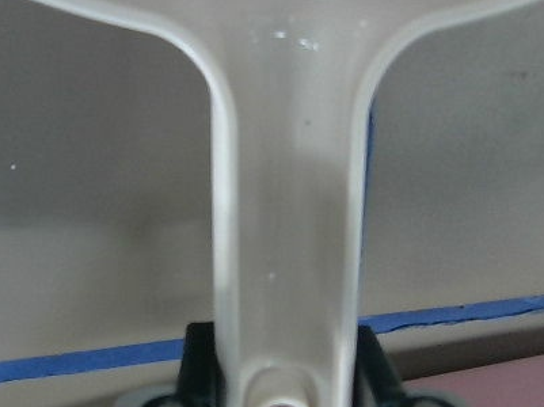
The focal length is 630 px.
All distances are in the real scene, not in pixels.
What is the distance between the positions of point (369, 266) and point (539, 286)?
74 mm

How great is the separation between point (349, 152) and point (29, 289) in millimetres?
123

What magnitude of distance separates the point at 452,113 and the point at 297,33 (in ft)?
0.281

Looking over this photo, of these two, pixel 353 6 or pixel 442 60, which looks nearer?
pixel 353 6

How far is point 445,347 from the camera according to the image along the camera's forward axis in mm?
258

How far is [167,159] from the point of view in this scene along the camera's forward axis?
19.6cm

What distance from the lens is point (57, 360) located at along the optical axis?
21.8 cm

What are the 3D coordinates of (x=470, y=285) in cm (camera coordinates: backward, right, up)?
(-24.8, 7.6, -3.2)

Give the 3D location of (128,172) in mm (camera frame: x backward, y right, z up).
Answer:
(-195, -45, 10)

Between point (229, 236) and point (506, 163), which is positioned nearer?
point (229, 236)

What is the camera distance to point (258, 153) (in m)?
0.147

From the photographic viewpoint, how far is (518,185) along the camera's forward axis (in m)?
0.232

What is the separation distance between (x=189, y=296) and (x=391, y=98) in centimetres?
9.5

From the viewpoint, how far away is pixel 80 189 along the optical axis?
194 millimetres

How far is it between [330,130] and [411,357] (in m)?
0.141

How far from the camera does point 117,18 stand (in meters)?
0.128

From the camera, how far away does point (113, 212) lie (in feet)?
0.653

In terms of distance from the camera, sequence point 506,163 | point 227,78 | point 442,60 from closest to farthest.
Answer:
point 227,78 < point 442,60 < point 506,163

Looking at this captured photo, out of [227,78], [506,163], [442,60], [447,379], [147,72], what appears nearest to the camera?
[227,78]

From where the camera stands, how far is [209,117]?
0.640 ft

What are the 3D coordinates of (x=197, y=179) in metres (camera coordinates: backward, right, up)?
(-0.202, -0.024, 0.008)

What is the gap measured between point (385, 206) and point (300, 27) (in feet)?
0.301

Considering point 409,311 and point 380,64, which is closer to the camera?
point 380,64
